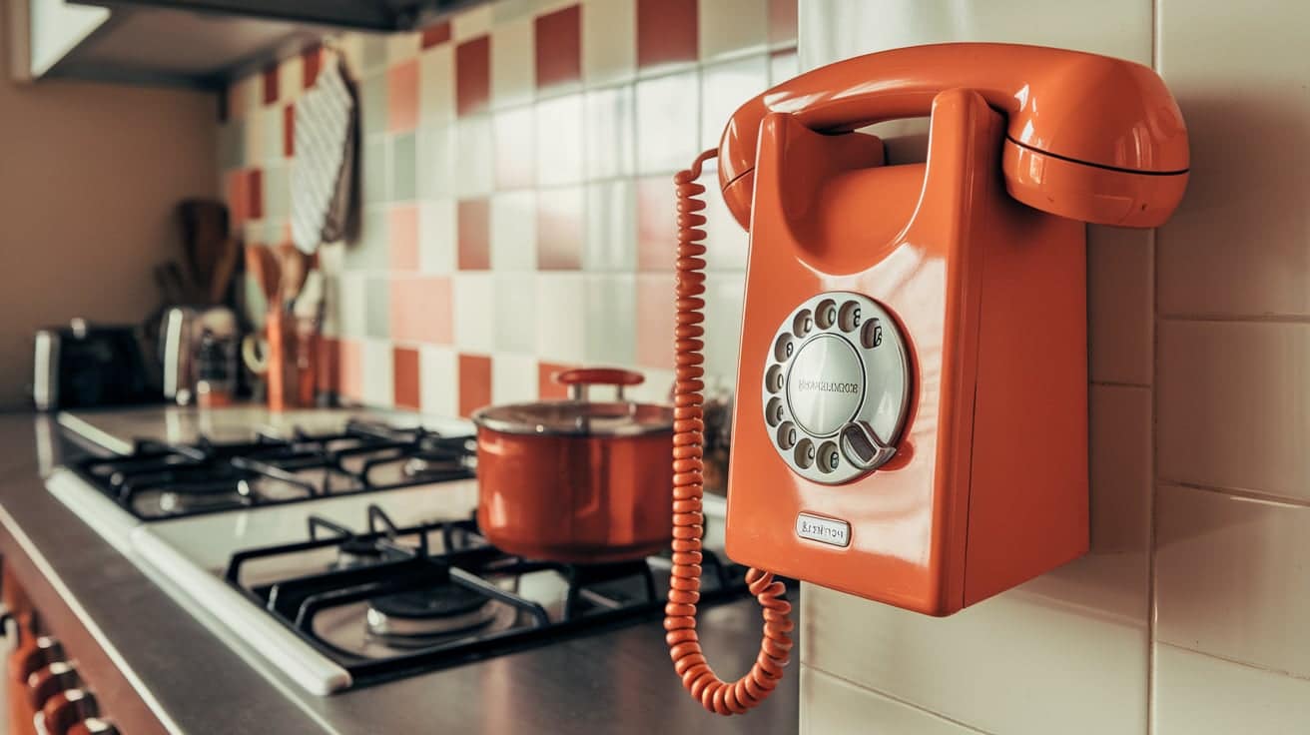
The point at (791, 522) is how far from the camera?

90.1 cm

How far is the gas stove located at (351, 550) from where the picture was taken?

149.7 cm

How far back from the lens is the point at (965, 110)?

85.2 cm

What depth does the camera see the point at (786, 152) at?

91.6 cm

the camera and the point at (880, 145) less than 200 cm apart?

Yes

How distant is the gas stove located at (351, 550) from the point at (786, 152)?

72.0 cm

